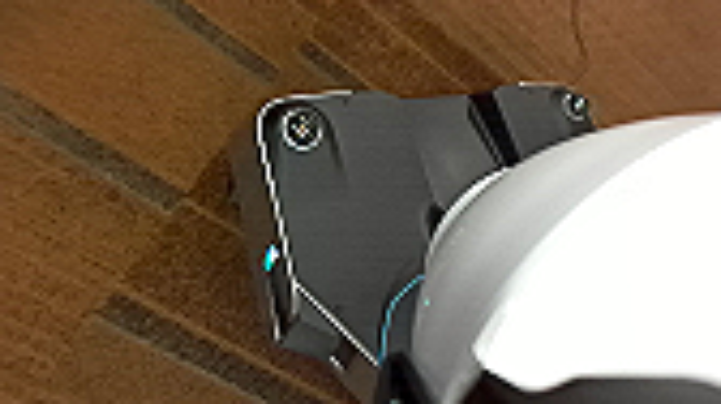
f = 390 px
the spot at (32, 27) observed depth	67 centimetres
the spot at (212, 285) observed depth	69 centimetres
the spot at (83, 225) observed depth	64 centimetres
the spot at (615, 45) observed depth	135 centimetres
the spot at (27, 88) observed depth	65 centimetres
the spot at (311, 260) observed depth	48 centimetres
